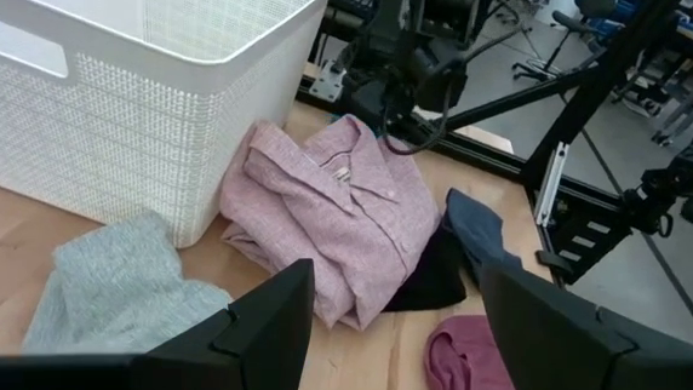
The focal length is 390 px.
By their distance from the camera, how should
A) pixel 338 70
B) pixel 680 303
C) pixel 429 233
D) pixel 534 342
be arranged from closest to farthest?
pixel 534 342
pixel 429 233
pixel 338 70
pixel 680 303

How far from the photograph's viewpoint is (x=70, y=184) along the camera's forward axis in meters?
0.367

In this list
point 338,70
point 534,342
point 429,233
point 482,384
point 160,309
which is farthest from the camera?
point 338,70

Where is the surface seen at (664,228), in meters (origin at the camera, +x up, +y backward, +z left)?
(-0.065, -0.738, -0.622)

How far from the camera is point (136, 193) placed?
13.93 inches

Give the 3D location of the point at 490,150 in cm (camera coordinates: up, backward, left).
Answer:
(8.8, -77.3, -28.6)

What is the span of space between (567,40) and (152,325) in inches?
234.71

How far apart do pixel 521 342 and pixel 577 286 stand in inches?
90.55

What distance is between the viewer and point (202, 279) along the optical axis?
388 millimetres

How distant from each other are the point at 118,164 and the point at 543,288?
13.66 inches

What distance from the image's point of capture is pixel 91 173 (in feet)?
1.150

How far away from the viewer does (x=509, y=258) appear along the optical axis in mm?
503

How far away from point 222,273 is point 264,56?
214 mm

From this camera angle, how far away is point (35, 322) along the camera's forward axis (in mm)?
309

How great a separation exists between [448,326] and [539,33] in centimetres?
575.9

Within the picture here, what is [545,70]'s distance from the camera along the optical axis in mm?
4728

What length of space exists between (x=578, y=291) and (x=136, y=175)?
2.217 m

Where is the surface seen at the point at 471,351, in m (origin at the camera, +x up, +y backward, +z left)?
(-0.164, -0.401, -0.131)

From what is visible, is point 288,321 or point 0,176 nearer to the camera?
point 288,321

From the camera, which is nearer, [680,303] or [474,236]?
[474,236]

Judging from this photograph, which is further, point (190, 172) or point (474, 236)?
point (474, 236)

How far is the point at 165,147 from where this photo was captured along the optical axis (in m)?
0.310

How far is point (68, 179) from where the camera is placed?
362 mm
